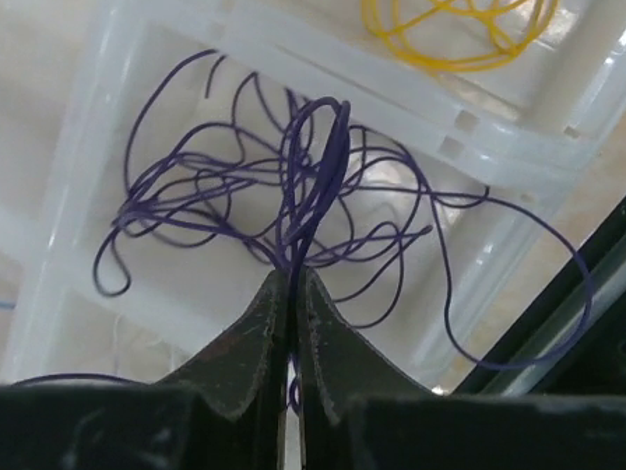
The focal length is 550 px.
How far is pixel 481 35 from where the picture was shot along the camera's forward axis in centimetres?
23.2

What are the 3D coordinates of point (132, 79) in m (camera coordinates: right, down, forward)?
(-0.066, -0.057, 0.197)

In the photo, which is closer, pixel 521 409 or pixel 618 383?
pixel 521 409

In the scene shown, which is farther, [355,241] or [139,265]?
[355,241]

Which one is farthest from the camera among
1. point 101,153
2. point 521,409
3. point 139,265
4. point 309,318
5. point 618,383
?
point 618,383

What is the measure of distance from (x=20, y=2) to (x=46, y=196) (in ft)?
0.408

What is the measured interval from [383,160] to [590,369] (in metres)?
0.147

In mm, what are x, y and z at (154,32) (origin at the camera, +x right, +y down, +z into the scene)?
(-56, -71, 189)

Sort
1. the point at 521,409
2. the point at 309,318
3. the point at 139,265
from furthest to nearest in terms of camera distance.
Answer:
the point at 139,265, the point at 309,318, the point at 521,409

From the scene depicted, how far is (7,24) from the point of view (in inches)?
10.98

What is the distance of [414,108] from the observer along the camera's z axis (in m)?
0.176

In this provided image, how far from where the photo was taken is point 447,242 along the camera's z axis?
10.24 inches

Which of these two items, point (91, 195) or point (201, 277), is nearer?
point (91, 195)

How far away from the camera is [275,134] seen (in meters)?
0.269

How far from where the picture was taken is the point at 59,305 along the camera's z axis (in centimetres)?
24.1

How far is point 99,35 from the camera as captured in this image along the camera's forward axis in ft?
0.622

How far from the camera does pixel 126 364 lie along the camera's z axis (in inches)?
13.38

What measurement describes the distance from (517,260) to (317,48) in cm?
12.4

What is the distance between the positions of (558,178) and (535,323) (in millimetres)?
110

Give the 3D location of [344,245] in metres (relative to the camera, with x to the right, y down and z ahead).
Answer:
(0.016, 0.005, 0.279)

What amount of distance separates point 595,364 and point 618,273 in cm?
4.8

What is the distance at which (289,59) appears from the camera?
0.178 metres
